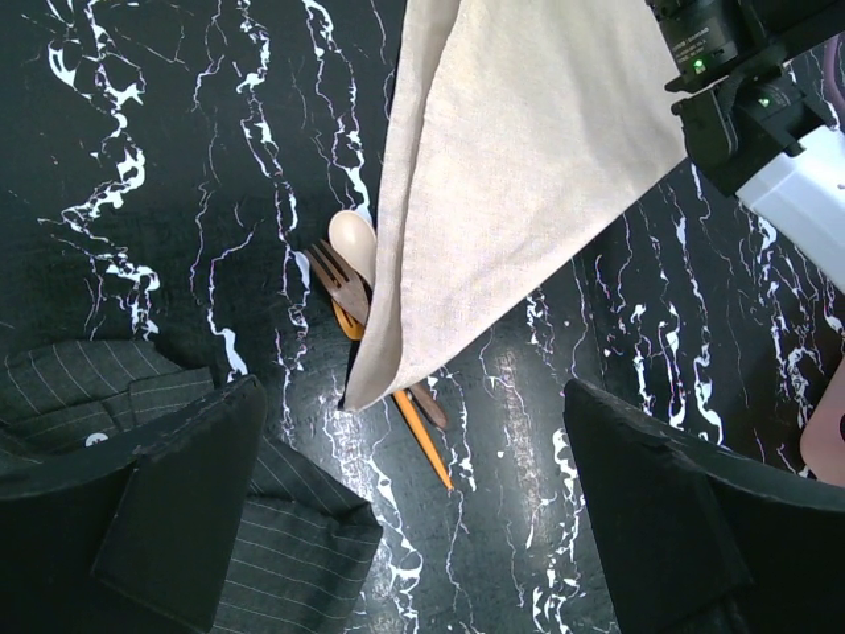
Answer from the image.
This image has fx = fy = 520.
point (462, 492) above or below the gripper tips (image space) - below
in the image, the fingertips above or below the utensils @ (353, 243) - below
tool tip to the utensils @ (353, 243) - 24.0 cm
